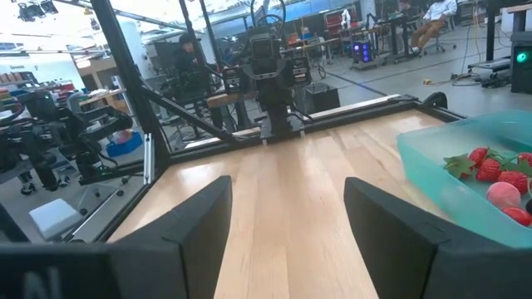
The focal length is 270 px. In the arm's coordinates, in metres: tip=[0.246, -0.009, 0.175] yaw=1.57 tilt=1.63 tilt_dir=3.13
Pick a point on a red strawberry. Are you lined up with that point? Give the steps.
Red strawberry: at (488, 173)
Going straight down, the gripper lands: below the picture
Gap right in the picture ~ 0.263 m
Gap up in the picture ~ 0.244 m
Picture right, in the arm's axes = (cos(yaw), sin(yaw)) = (cos(1.57), sin(1.57)) = (0.001, 1.000)
Picture up, in the arm's axes = (-sin(yaw), cos(yaw)) = (-1.000, 0.001)
Move = gap right * picture right + gap up * picture up = 0.263 * (0.001, 1.000) + 0.244 * (-1.000, 0.001) = (-0.244, 0.263) m
New position = tip + move = (0.246, -0.009) + (-0.244, 0.263) = (0.002, 0.254) m
Length of the move = sqrt((-0.244)**2 + 0.263**2) = 0.359 m
Lined up (within 0.02 m)? 0.359 >= 0.02, so no
